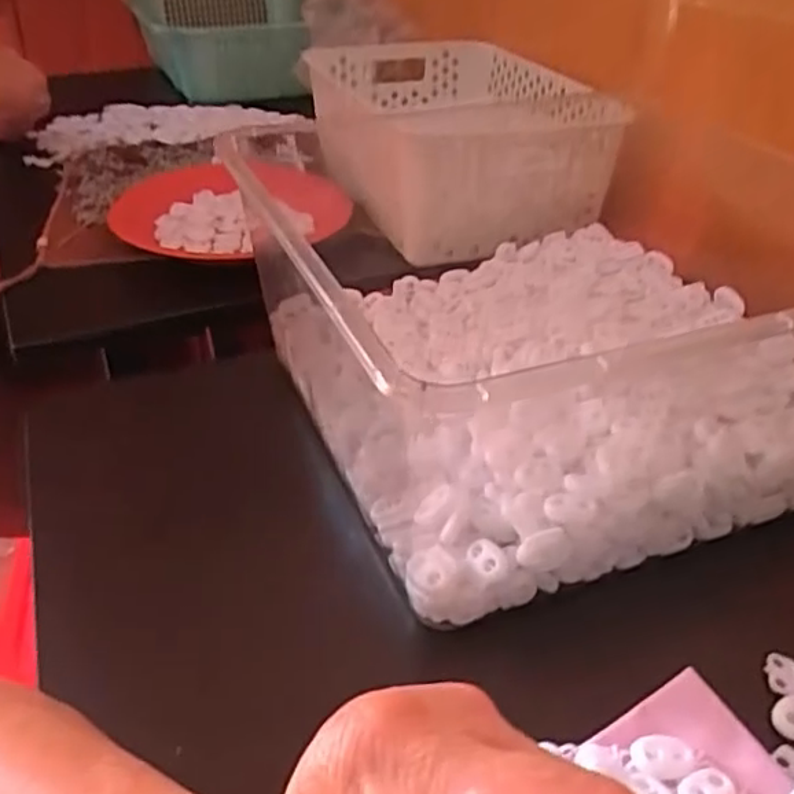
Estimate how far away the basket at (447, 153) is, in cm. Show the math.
Endpoints: (315, 114), (632, 114)
Real size ≈ 29.7 cm
Apparent size = 632 - 315 = 317 px
Focal length ≈ 780 px
Distance from the camera = focal length · real size / apparent size = 780 · 29.7 / 317 = 73.1 cm
